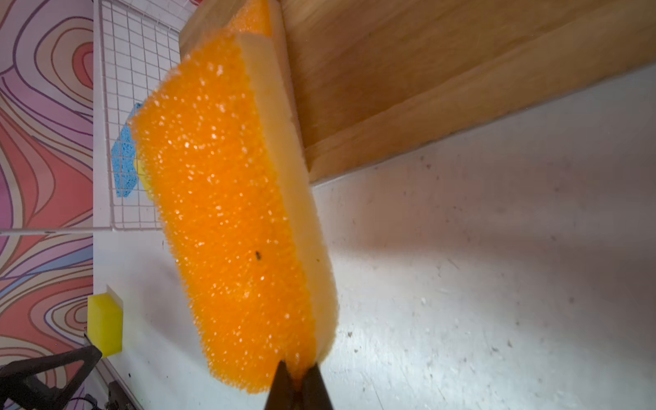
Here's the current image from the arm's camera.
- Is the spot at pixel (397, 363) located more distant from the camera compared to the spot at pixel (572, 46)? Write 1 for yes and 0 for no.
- 1
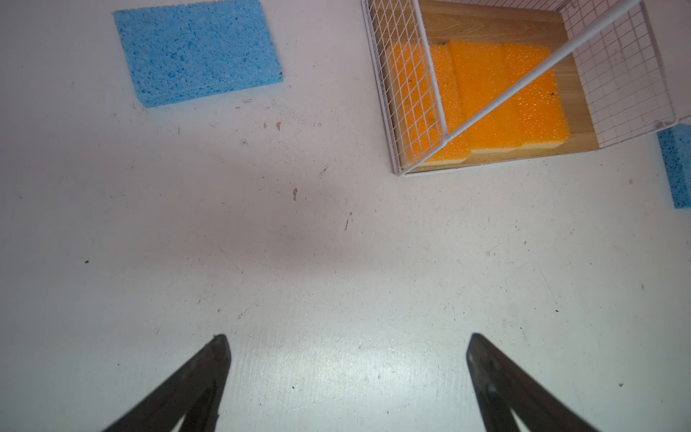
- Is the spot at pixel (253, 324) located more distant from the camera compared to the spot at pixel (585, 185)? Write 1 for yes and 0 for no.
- 0
